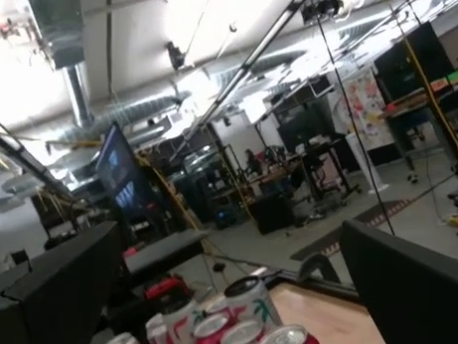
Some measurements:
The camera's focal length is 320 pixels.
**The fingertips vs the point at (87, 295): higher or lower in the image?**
The fingertips are higher in the image.

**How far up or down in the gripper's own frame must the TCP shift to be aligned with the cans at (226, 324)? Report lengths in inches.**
The gripper's vertical error to the cans at (226, 324), expressed in its own frame, is 11.1 inches down.

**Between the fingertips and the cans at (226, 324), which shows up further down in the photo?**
In the photo, the cans at (226, 324) appears further down.

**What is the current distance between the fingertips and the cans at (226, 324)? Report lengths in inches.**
The Euclidean distance from the gripper fingertips to the cans at (226, 324) is 14.6 inches.

